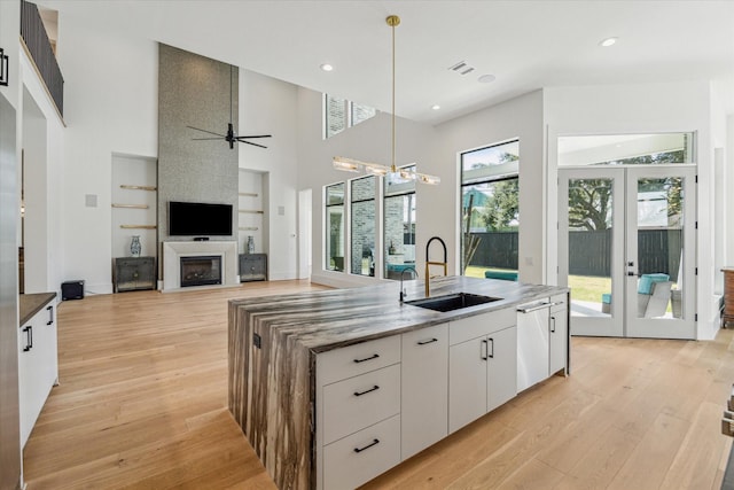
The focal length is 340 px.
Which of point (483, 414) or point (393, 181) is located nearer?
point (483, 414)

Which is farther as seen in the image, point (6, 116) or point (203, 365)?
point (203, 365)

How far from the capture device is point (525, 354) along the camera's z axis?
2660mm

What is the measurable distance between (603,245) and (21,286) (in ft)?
30.1

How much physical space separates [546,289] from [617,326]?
7.21ft

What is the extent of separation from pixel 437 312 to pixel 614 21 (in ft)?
10.4

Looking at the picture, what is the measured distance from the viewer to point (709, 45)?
3457 mm

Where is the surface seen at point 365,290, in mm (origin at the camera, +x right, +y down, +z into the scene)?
(-14, 380, 2811)

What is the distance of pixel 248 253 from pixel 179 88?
14.3ft

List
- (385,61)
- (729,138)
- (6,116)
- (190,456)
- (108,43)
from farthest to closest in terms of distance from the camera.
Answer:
(108,43), (729,138), (385,61), (190,456), (6,116)

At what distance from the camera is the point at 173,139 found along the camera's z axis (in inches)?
316

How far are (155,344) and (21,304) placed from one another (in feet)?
6.21

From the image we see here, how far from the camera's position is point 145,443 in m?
2.12

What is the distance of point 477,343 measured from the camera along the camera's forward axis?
2.22 metres

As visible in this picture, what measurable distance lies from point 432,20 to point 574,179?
286cm

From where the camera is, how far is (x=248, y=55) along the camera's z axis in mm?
3566

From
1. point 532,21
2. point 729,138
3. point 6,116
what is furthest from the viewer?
point 729,138

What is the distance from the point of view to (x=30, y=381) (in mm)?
2121

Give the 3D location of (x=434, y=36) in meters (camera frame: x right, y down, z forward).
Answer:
(0.65, -2.03, 3.30)

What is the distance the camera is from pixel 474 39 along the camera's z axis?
3359 mm

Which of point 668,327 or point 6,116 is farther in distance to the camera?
point 668,327

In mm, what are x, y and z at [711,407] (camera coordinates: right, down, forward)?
(2624, 1240, 2580)

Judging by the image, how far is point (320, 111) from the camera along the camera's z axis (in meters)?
9.20
